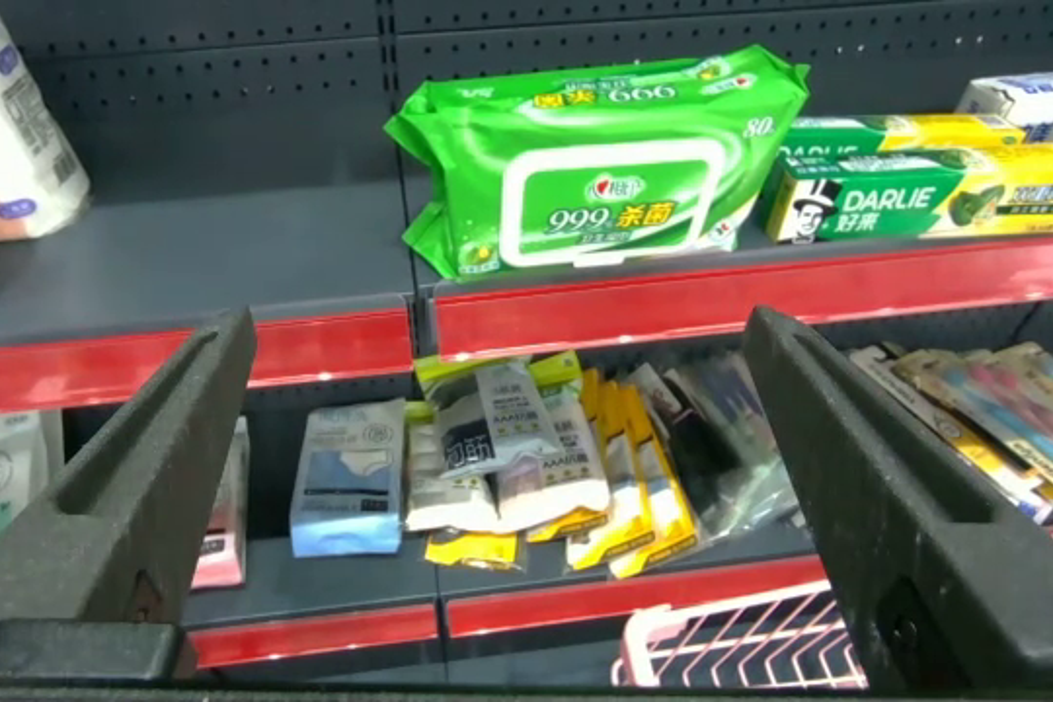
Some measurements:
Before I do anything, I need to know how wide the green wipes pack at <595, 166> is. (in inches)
The green wipes pack at <595, 166>: about 4.3 inches.
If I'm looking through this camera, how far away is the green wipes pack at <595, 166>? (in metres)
0.323 metres from the camera.
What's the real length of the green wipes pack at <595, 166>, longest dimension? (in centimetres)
18.8 centimetres, roughly.
